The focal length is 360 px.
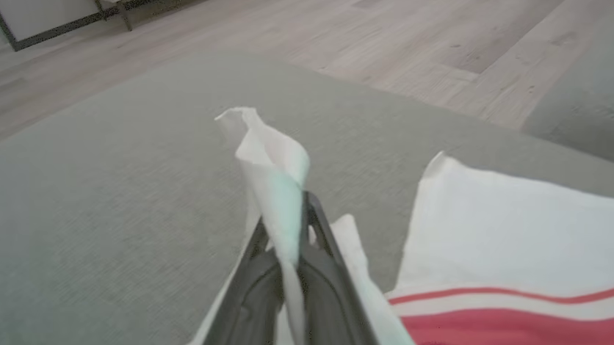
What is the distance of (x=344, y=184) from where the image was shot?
25.1cm

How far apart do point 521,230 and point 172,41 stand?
161.8cm

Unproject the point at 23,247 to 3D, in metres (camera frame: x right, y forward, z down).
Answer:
(-0.200, 0.241, 0.053)

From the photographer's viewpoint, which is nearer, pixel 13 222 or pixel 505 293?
pixel 505 293

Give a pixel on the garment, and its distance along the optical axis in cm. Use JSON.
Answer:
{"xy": [552, 227], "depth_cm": 21.1}

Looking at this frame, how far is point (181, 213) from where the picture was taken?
0.805 ft

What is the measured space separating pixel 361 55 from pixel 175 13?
43.72 inches

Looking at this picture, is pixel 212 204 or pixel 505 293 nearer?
pixel 505 293

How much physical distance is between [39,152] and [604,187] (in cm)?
46.1

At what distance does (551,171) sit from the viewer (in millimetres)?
250

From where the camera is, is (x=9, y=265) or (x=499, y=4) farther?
(x=499, y=4)

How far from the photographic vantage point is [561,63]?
1080 mm

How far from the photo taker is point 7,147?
0.354 meters

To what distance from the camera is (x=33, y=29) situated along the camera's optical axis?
5.487ft

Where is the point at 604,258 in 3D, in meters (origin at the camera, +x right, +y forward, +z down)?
(0.156, 0.192, 0.045)

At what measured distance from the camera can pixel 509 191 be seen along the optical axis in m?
0.235

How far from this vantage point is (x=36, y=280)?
0.219m

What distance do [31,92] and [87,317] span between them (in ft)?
4.965
